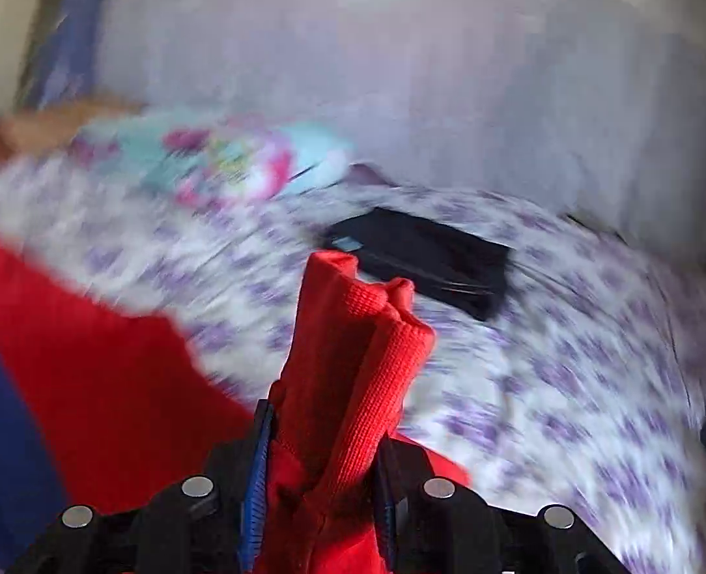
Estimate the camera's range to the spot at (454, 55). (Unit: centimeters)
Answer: I'd say 72.5 centimeters.
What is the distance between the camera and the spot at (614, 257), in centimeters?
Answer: About 64.4 centimeters.
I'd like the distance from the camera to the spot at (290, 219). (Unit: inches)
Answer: 20.3 inches, roughly.
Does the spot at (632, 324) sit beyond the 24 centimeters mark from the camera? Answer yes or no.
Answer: yes
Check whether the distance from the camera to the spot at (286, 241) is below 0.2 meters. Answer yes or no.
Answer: no
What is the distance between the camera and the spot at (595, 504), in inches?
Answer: Approximately 9.0 inches.
